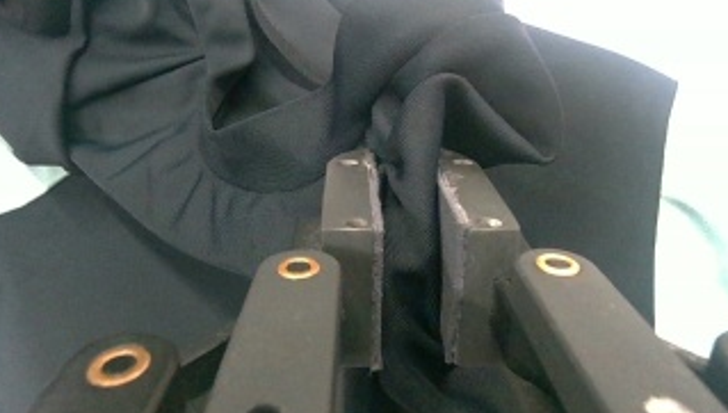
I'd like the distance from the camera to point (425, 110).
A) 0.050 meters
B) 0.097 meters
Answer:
B)
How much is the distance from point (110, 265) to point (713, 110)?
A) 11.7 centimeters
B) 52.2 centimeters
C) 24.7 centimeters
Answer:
C)
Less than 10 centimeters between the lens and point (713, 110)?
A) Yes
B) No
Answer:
B)
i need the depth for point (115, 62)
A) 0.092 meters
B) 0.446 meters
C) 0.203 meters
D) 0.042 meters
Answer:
C)
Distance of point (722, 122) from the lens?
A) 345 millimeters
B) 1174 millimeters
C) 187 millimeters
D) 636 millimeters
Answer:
C)
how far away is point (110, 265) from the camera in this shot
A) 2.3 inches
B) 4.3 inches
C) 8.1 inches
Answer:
C)
